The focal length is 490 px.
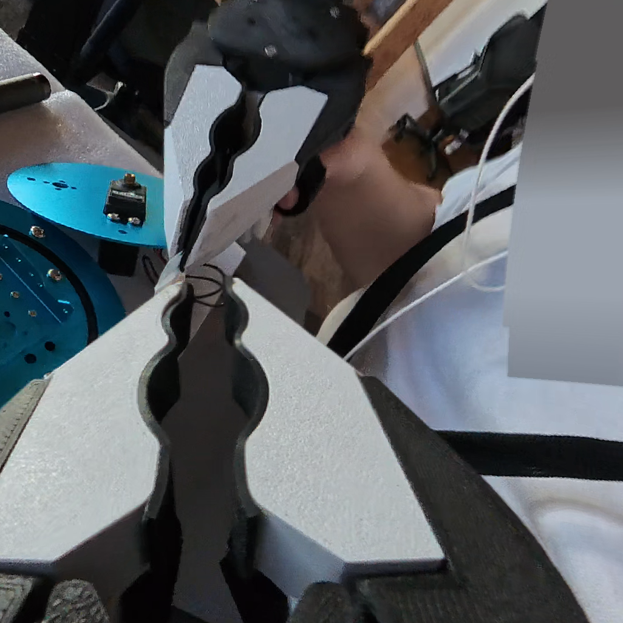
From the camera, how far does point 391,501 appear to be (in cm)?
7.4

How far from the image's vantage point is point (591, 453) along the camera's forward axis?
0.725ft

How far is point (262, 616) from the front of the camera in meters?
0.22

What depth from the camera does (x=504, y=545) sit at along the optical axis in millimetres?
71

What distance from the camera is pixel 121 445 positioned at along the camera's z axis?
0.07 m

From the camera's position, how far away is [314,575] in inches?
2.58

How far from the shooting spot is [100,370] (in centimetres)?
9.0

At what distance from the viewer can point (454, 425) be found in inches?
10.93
